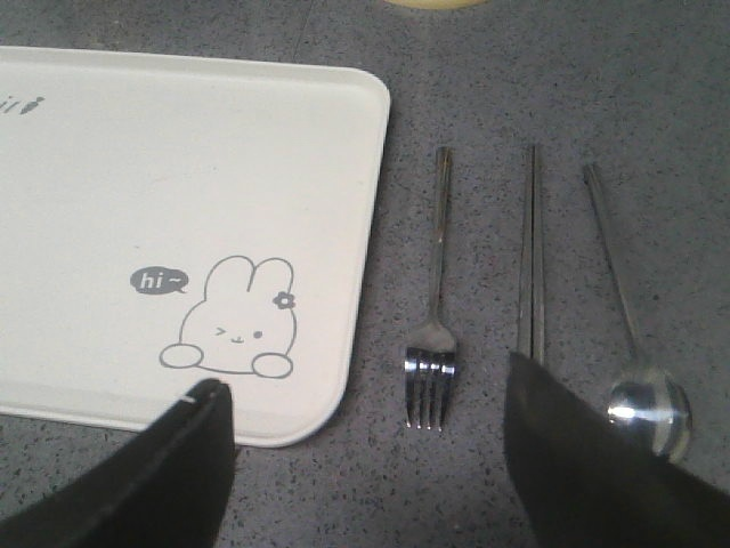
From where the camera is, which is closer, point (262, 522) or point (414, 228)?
point (262, 522)

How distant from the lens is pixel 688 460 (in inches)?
9.86

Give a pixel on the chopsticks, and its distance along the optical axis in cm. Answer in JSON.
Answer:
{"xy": [533, 252], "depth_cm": 31.7}

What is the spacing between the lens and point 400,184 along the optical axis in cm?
34.9

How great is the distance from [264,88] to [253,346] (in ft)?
0.670

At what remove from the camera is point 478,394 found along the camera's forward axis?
270 millimetres

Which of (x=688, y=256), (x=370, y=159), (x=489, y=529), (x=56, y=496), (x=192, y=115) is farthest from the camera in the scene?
(x=192, y=115)

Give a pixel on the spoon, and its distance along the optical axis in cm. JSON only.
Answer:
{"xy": [641, 389], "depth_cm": 26.9}

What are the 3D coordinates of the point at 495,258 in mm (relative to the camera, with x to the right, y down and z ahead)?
(75, -1, 316)

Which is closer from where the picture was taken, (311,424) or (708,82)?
(311,424)

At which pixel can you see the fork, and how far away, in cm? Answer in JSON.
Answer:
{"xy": [434, 331], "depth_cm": 28.4}

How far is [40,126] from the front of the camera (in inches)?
15.01

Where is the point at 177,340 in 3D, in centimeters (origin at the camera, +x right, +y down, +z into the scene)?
(-9.4, 4.1, 28.8)

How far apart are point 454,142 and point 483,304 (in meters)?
0.124

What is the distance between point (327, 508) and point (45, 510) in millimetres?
189

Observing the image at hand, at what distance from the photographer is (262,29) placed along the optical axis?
450mm

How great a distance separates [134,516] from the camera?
7.2 cm

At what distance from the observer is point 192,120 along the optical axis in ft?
1.263

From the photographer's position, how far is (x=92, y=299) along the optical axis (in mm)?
303

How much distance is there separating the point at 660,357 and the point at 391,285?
138 mm
